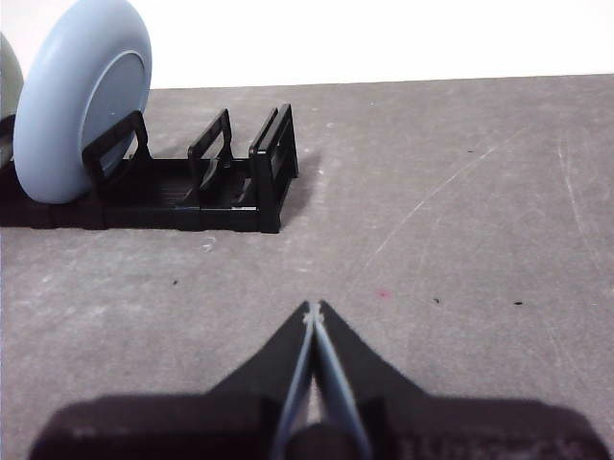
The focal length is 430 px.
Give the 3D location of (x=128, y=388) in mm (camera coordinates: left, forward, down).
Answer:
(111, 258, 95)

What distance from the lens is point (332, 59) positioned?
2.431ft

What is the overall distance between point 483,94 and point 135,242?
52.6 centimetres

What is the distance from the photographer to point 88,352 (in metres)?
0.283

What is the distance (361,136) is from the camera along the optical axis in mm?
551

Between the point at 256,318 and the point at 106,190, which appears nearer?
the point at 256,318

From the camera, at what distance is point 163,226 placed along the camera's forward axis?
40.2cm

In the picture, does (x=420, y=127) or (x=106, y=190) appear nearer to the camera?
(x=106, y=190)

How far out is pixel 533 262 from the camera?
327 millimetres

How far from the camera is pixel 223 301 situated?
1.033 ft

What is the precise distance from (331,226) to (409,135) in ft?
0.720

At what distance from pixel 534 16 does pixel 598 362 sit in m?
0.597

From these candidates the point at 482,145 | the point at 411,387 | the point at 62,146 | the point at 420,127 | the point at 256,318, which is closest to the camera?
the point at 411,387

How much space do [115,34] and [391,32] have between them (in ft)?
1.581

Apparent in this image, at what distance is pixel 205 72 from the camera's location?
77.8cm

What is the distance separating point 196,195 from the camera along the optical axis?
15.40 inches

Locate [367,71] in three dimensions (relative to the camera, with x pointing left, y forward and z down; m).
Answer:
(-0.091, 0.743, -0.270)
